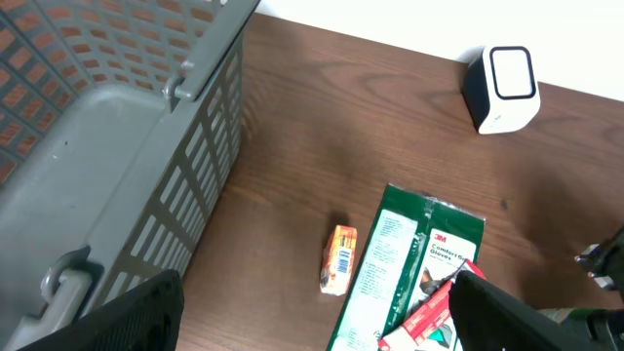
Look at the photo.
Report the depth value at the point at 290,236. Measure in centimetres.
41.7
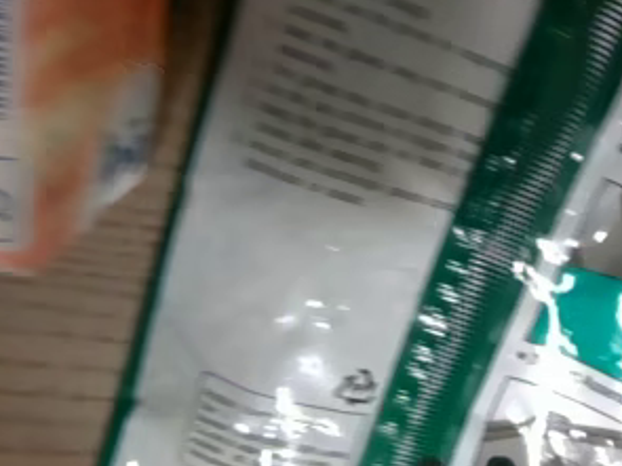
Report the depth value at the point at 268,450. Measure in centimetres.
14.4
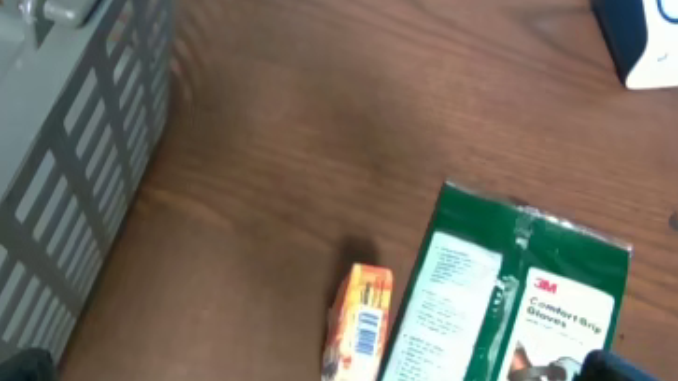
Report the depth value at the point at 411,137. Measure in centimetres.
47.9
